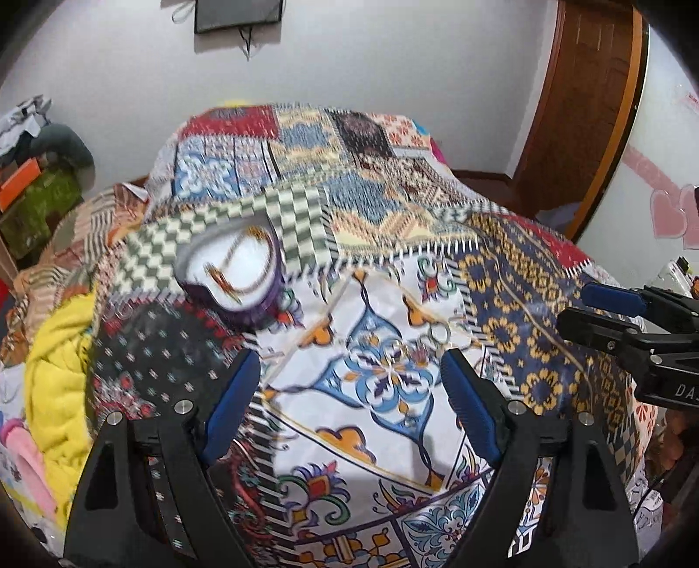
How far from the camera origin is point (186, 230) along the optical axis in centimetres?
24.7

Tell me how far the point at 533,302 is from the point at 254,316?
26.5 cm

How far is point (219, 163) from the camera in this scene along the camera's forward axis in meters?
0.451

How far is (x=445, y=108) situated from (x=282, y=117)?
1306mm

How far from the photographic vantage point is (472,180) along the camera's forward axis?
1.890 m

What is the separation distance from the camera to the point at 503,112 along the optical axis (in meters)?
1.475

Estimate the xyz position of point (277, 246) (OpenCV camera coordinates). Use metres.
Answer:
(-0.064, -0.030, 0.227)

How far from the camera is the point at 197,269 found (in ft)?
0.669

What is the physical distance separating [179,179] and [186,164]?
0.133ft

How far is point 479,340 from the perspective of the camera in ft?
0.730

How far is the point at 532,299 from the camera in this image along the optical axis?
9.18 inches

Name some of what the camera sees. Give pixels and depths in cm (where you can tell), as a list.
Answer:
- dark screen (238, 15)
- yellow blanket (57, 375)
- round purple jewelry box (238, 272): 21.0 cm
- patchwork quilt (393, 218): 29.8 cm
- wooden door (581, 117)
- thin gold chain (438, 334)

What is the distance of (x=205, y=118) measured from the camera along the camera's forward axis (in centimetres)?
49.7

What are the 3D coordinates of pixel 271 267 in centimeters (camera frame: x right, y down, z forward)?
(-6.6, -1.2, 21.6)

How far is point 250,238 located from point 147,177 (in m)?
0.736

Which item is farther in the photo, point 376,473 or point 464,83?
point 464,83

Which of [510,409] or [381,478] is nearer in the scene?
[510,409]

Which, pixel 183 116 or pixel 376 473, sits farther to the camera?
pixel 183 116
